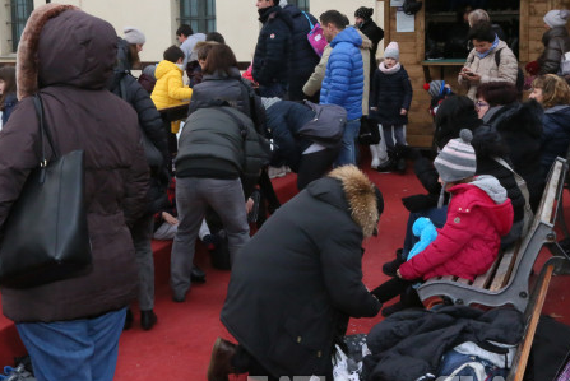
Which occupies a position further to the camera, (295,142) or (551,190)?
(295,142)

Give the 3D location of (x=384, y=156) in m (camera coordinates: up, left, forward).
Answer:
(0.40, -1.15, 10.38)

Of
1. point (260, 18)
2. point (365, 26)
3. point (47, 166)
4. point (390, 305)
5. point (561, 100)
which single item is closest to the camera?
point (47, 166)

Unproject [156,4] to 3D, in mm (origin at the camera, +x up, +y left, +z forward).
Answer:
(3942, 2727, 18898)

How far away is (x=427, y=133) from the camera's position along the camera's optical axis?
1092 centimetres

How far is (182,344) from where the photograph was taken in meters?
5.26

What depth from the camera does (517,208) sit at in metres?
5.32

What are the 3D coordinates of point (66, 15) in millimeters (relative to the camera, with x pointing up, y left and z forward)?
(608, 759, 3101)

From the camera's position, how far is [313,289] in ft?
14.5

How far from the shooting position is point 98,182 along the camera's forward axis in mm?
3108

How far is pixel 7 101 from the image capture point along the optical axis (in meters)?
9.05

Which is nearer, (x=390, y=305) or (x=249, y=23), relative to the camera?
(x=390, y=305)

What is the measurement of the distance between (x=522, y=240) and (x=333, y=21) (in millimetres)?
3770

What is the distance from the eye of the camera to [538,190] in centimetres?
633

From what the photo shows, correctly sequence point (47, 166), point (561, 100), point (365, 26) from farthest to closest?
point (365, 26) → point (561, 100) → point (47, 166)

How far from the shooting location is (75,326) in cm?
310

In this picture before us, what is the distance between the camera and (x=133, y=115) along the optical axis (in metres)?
3.30

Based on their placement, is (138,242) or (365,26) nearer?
(138,242)

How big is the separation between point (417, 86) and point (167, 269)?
17.6ft

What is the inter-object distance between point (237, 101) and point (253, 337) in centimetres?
218

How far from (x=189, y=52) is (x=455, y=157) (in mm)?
6375

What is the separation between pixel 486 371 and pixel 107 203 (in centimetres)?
155

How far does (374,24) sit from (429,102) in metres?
1.19
